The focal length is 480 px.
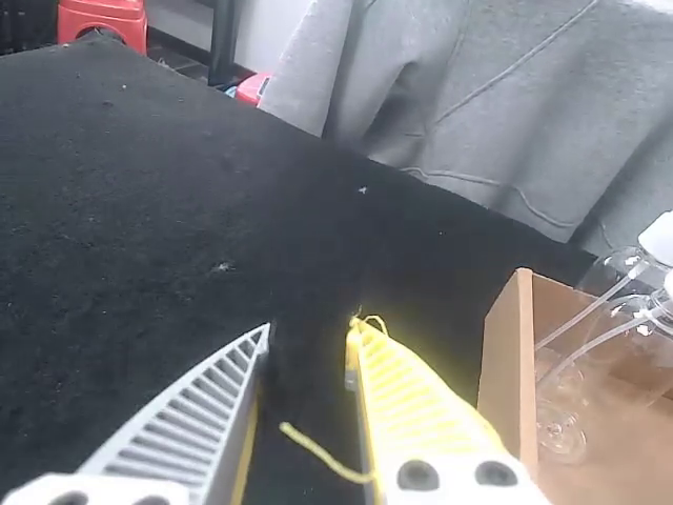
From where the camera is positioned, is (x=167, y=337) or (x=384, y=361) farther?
(x=167, y=337)

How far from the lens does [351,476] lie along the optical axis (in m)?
0.229

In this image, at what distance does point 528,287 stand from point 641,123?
1.132 ft

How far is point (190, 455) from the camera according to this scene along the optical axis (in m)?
0.082

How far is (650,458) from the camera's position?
0.273 m

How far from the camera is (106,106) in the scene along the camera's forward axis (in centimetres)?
44.2

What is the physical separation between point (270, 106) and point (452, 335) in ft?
1.245

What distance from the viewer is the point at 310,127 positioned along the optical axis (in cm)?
58.6

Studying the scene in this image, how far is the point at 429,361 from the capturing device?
0.299 m

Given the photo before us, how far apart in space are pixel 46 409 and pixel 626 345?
0.266 m

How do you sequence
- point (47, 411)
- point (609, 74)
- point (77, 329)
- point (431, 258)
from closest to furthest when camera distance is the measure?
point (47, 411), point (77, 329), point (431, 258), point (609, 74)

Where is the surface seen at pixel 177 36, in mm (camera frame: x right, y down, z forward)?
(-691, -980, 2235)

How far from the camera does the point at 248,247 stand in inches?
13.49

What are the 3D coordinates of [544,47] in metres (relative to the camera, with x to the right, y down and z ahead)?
(0.232, -0.209, 0.505)

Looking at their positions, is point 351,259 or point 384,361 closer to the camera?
point 384,361

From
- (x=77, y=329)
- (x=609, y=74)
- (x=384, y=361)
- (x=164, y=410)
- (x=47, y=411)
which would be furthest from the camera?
(x=609, y=74)

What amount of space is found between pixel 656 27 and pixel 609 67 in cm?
5.4

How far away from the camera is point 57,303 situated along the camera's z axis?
0.875 feet

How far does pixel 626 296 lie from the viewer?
0.227 m

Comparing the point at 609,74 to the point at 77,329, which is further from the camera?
the point at 609,74

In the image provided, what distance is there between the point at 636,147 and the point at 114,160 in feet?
1.718

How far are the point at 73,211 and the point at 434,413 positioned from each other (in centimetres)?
30.6

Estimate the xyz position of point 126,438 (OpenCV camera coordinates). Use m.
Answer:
(-0.034, 0.033, 0.083)
